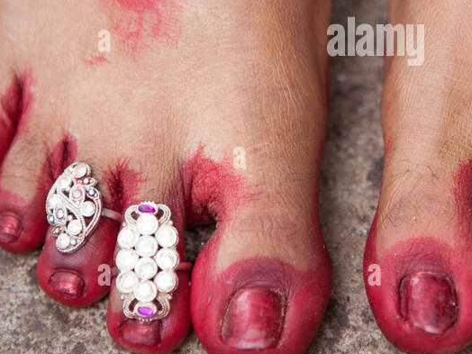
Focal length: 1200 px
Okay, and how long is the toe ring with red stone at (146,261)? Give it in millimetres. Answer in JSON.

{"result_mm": 30}

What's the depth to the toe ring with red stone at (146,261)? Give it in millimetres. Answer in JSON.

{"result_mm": 293}

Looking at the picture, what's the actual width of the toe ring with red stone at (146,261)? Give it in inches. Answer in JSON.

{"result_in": 0.6}

